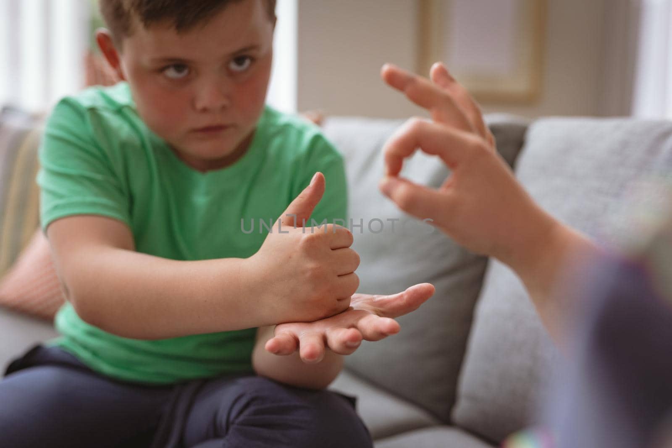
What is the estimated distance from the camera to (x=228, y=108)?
0.54 meters

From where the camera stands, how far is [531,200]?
20.2 inches

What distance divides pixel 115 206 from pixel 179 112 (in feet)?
0.44

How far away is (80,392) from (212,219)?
0.89 ft

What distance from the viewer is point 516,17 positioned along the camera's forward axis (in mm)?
2404

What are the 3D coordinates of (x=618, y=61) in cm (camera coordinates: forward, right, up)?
(266, 126, 72)

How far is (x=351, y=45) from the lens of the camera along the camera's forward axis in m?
1.58

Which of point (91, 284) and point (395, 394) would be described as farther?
point (395, 394)

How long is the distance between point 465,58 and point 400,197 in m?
1.71

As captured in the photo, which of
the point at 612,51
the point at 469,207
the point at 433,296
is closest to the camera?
the point at 469,207

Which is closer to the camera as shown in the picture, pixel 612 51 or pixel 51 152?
pixel 51 152

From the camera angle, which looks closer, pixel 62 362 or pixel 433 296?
pixel 62 362

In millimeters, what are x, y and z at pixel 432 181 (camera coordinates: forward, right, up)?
(587, 95, 42)

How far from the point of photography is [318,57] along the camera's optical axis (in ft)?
5.51

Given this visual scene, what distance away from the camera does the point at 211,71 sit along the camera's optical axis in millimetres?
492

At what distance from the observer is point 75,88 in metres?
2.16

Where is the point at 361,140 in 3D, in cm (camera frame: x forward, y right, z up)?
(115, 5, 16)

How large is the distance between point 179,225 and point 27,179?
3.69 feet

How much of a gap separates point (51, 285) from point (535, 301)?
43.0 inches

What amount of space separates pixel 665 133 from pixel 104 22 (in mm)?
659

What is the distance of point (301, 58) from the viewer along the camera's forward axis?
4.99 ft

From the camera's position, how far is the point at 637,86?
8.61 feet

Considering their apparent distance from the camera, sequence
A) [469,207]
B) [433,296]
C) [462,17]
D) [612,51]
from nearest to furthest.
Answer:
[469,207] → [433,296] → [462,17] → [612,51]
